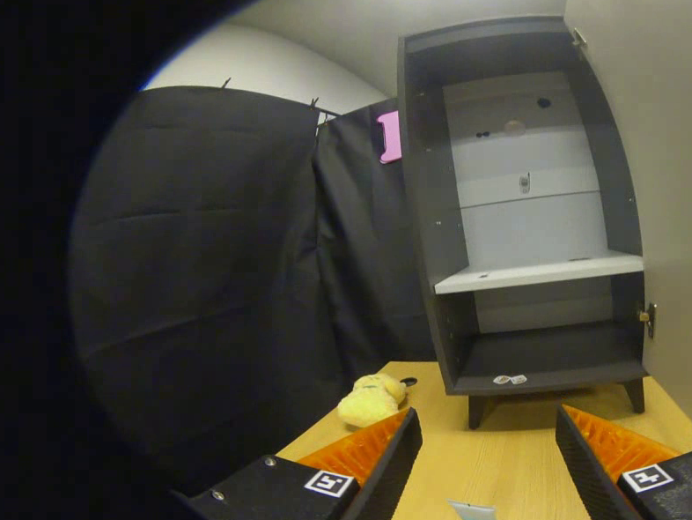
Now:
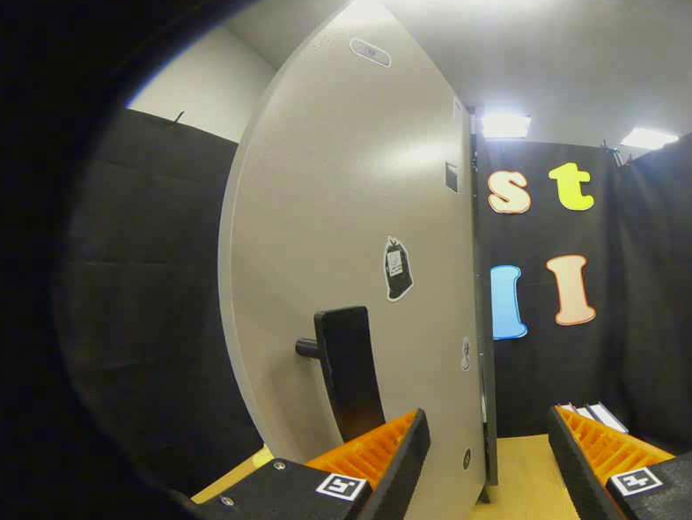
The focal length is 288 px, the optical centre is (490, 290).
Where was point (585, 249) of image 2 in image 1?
hidden
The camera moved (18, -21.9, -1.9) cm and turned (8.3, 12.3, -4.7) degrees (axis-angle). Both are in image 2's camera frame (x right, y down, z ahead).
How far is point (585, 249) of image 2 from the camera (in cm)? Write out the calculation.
Match in image 1: hidden, so can't triangulate
Estimated depth ≈ 115.7 cm
